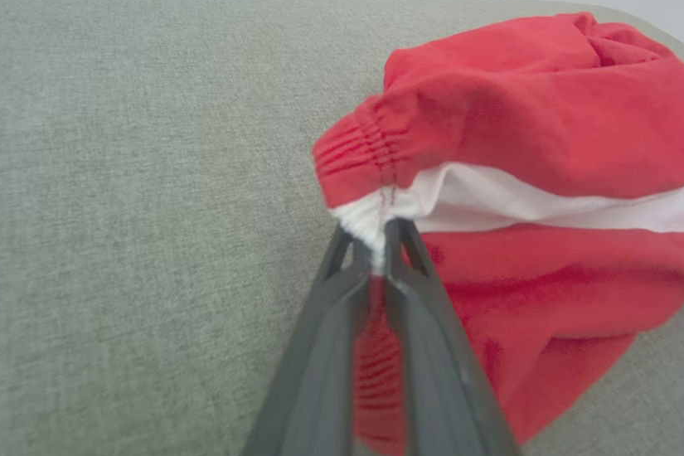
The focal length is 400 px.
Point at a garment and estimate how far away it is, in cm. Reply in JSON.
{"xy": [579, 178], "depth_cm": 12.1}
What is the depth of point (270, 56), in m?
0.230
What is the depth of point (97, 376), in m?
0.105
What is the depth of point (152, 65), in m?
0.198
